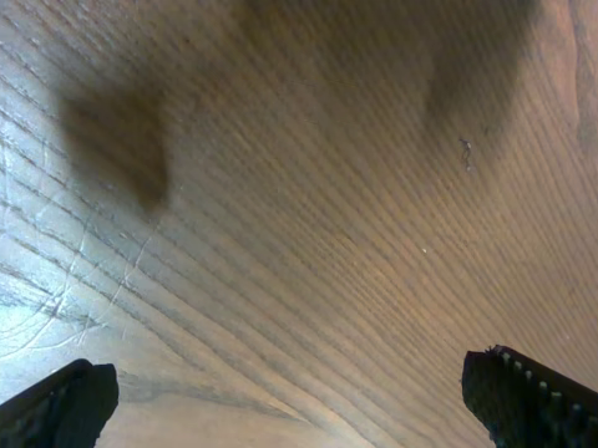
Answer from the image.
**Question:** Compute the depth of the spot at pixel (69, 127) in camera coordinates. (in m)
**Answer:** ~0.108 meters

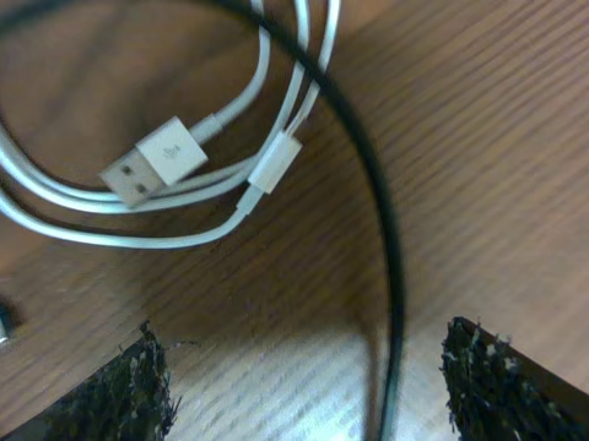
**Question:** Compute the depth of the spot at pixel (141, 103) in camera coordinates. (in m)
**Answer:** ~0.117 meters

